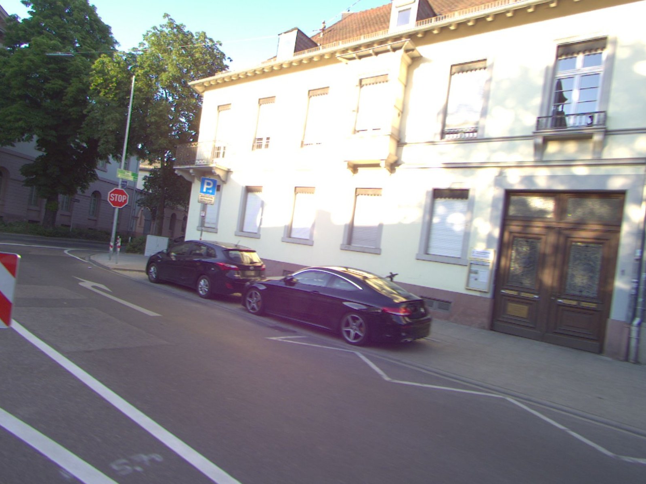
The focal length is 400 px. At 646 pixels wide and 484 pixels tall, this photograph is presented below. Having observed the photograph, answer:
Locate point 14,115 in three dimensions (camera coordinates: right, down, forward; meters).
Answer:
(-18.07, -7.15, 22.62)

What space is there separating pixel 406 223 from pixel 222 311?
6.31 meters

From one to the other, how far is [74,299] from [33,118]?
2134cm

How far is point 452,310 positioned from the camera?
443 inches

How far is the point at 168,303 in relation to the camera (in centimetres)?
889

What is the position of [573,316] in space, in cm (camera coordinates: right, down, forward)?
(602, 174, 991)

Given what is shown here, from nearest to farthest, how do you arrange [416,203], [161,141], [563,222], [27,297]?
[27,297] < [563,222] < [416,203] < [161,141]

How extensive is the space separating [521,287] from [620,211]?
2686mm

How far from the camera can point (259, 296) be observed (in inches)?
368

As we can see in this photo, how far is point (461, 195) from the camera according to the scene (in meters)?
11.6

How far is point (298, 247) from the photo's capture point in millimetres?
14730

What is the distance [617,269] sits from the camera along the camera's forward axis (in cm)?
952

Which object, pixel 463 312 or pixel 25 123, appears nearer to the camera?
pixel 463 312

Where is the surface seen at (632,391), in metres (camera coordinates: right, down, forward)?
(5.05, 2.36, 6.72)

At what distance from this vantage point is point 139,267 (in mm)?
14868

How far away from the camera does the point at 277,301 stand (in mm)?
8940

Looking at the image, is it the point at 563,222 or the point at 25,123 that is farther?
the point at 25,123

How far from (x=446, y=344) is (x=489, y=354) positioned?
34.0 inches

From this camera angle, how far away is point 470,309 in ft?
36.1

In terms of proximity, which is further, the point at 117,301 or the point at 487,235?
the point at 487,235

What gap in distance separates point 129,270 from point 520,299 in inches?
489

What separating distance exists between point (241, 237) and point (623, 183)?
12.6 metres

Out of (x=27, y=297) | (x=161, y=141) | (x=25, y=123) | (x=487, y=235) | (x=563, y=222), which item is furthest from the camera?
(x=25, y=123)
